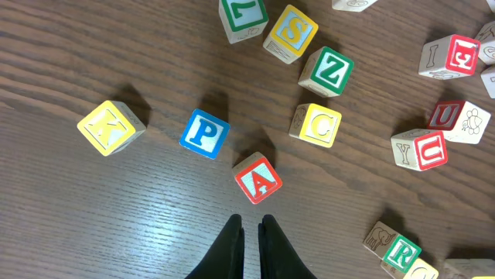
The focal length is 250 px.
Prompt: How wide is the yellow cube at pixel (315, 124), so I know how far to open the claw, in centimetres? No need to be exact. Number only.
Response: 4

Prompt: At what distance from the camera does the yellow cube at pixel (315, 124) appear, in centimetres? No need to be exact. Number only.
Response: 20

